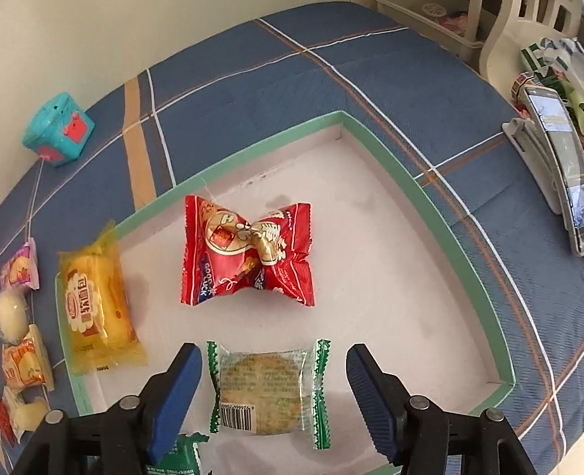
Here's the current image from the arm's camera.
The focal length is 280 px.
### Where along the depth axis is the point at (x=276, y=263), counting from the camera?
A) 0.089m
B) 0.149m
B) 0.149m

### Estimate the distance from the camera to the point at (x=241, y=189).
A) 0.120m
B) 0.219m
B) 0.219m

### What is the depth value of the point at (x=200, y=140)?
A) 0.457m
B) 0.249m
B) 0.249m

